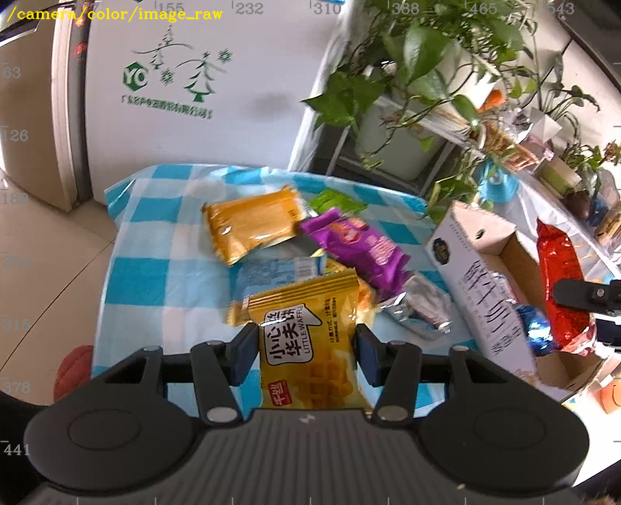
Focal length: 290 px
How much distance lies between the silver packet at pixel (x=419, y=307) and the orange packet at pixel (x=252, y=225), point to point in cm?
Best guess: 18.0 centimetres.
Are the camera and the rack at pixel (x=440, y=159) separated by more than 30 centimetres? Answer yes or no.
Yes
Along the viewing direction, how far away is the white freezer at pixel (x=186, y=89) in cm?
I'd estimate 39.8 centimetres.
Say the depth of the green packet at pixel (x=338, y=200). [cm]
Approximately 41.4 centimetres.
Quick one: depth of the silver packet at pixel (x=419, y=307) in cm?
26.7 centimetres or so.
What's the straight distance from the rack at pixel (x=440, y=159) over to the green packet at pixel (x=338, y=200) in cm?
The distance is about 38.6 centimetres.
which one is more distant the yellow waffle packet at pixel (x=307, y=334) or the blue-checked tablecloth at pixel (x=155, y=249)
Farther: the blue-checked tablecloth
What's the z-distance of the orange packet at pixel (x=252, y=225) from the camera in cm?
Approximately 26.9 centimetres.
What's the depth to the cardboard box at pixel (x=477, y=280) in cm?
30.0 centimetres from the camera.
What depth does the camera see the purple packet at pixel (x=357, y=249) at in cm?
Roughly 28.1 centimetres from the viewpoint.
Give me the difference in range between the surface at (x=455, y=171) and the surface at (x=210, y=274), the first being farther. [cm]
It's 20.3 centimetres deeper.
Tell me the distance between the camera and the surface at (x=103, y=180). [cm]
The camera is 57.3 centimetres from the surface at (x=103, y=180).
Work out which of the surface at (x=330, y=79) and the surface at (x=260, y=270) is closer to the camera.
The surface at (x=260, y=270).
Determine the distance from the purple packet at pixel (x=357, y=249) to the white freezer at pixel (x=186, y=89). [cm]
I get 39.5 centimetres.
